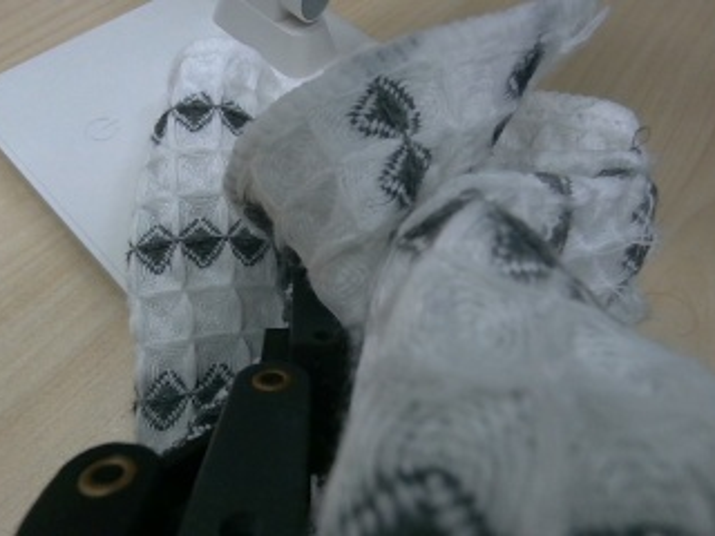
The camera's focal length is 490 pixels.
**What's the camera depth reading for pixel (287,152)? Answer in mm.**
87 millimetres.

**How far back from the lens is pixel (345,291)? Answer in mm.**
89 millimetres.

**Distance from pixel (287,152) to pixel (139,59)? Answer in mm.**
101 millimetres.

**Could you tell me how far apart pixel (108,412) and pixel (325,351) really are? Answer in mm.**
63 millimetres.

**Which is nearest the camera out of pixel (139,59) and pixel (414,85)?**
Pixel (414,85).

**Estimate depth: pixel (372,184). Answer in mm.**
84 millimetres.

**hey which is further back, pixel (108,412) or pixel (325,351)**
Pixel (108,412).

